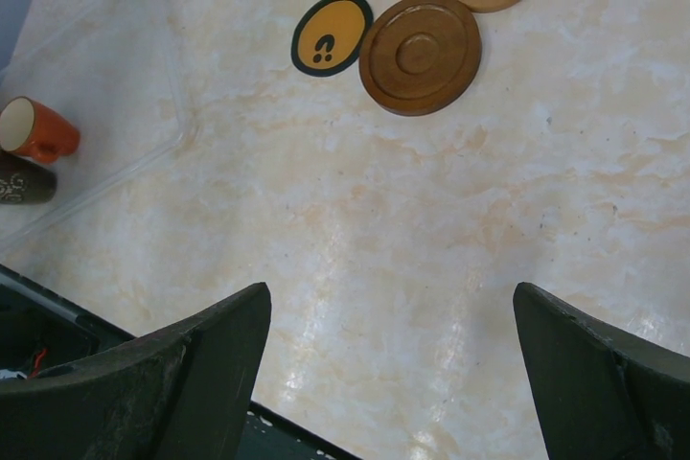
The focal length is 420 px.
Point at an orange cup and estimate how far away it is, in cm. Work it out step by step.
Pixel: (36, 134)
Edge pixels: (26, 156), (49, 108)
Size in the image = sqrt((49 - 26)^2 + (156 - 108)^2) = 53 px
Actual size: about 5.9 cm
Distance from the camera = focal length * actual size / size in the image = 420 * 5.9 / 53 = 46.8 cm
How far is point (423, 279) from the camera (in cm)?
33.9
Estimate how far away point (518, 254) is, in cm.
31.7
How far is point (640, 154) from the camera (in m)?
0.299
